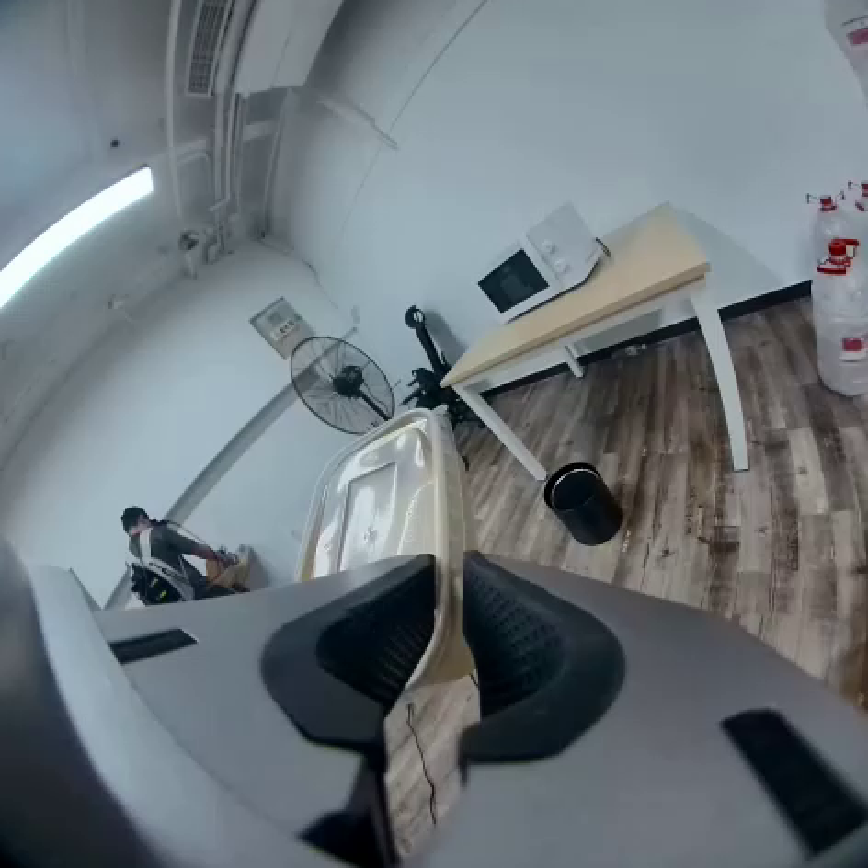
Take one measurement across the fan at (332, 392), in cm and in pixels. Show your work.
Actual size ≈ 53.2 cm
Opposite edges: (313, 412), (367, 357)
Size in pixels = √((367 - 313)² + (412 - 357)²) = 77 px
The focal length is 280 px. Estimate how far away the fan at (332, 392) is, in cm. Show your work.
Distance from the camera = focal length × actual size / size in pixels = 280 × 53.2 / 77 = 193.5 cm
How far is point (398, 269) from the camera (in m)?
2.30
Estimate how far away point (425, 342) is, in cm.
234.2
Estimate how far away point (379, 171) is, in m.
1.69
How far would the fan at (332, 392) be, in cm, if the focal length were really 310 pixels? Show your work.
Distance from the camera = focal length × actual size / size in pixels = 310 × 53.2 / 77 = 214.2 cm
